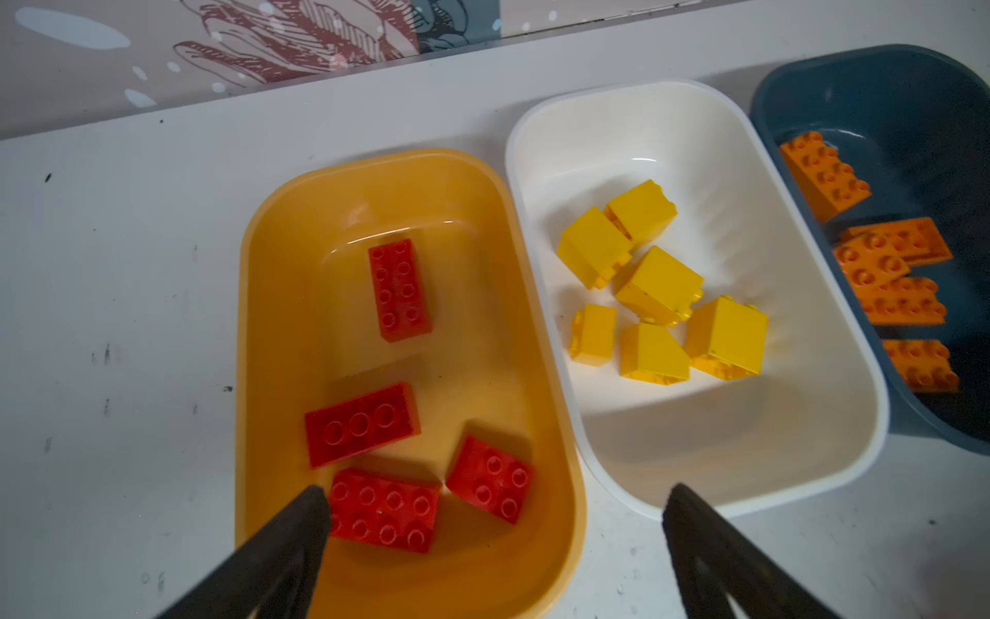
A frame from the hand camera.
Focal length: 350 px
Q1. What three-part shift, in the hand's frame, reaches the yellow-orange tray located at <376, 161>? A rough figure will do. Say it as you would aloud.
A1. left three inches; up two inches; forward seven inches

